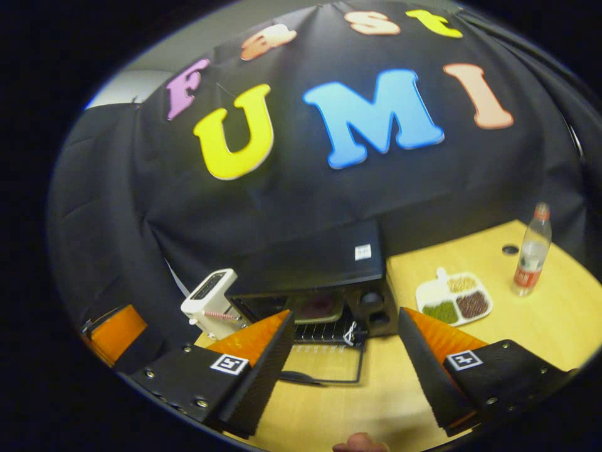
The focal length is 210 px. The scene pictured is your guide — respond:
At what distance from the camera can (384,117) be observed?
17.42 inches

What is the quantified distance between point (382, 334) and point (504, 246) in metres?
0.489

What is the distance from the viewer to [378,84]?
406 millimetres

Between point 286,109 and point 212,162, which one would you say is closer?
point 286,109

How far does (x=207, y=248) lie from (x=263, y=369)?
0.707m

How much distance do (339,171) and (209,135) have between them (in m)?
0.491

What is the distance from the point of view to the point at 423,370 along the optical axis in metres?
0.062

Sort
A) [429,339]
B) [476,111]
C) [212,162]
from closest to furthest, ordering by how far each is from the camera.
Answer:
[429,339]
[476,111]
[212,162]

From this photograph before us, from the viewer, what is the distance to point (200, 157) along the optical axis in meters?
0.623

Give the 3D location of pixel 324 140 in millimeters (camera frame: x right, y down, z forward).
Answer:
(57, -280, 529)

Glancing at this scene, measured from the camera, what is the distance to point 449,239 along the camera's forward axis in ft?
1.683

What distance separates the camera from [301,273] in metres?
0.390

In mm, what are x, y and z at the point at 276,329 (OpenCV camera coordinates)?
(-20, 78, 118)

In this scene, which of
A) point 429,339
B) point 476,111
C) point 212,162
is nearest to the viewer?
point 429,339

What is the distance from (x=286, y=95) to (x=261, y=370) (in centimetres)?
69.7

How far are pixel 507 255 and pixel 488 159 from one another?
0.335m

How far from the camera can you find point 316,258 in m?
0.422

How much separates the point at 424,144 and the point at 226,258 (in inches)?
30.40

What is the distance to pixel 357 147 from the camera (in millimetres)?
504

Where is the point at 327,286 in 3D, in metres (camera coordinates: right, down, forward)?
(0.040, 0.114, 0.316)

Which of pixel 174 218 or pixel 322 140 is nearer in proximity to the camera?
pixel 322 140

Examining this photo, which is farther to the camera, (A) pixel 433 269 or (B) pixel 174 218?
(B) pixel 174 218

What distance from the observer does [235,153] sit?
0.612 metres
